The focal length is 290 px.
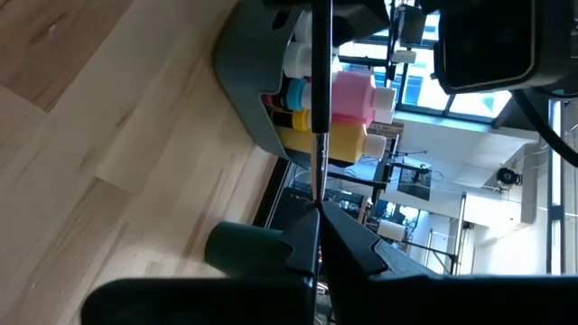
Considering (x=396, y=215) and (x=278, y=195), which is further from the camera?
(x=396, y=215)

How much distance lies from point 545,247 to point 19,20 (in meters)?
4.091

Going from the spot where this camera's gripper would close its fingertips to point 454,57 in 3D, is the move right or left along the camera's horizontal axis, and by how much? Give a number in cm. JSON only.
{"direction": "right", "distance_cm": 7.9}

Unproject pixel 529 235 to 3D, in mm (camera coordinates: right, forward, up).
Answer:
(2637, 3264, -815)

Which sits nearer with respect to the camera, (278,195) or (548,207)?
(278,195)

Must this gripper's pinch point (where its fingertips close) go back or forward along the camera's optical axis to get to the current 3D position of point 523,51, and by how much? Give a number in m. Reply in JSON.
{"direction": "forward", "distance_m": 0.030}

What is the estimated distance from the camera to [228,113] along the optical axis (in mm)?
323

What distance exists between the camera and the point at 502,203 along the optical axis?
3.627m

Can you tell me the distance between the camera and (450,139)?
161.19 inches

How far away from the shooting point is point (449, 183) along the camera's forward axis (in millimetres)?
4099

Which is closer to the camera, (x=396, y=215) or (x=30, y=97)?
(x=30, y=97)

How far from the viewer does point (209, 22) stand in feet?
0.866

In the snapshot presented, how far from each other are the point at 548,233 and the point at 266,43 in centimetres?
354.6

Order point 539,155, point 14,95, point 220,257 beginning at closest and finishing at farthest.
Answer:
1. point 14,95
2. point 220,257
3. point 539,155

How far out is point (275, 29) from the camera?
10.14 inches

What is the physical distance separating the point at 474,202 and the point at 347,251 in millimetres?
4422

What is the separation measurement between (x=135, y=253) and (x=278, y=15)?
0.784 ft

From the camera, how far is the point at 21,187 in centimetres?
15.4

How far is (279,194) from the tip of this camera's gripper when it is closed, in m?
0.370

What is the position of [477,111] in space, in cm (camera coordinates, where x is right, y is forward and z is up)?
(246.3, 393.8, 69.5)

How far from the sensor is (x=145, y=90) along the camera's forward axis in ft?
0.707

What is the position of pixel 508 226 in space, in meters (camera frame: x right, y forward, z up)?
(2.601, 3.535, -0.771)

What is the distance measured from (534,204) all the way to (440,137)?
53.40 inches

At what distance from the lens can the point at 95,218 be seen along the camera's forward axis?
19.8 cm

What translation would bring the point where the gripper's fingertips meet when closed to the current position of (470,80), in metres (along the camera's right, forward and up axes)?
(0.085, 0.050, 0.063)

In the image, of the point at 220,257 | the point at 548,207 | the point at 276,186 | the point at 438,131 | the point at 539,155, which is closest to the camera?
the point at 220,257

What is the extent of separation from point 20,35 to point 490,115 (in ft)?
15.268
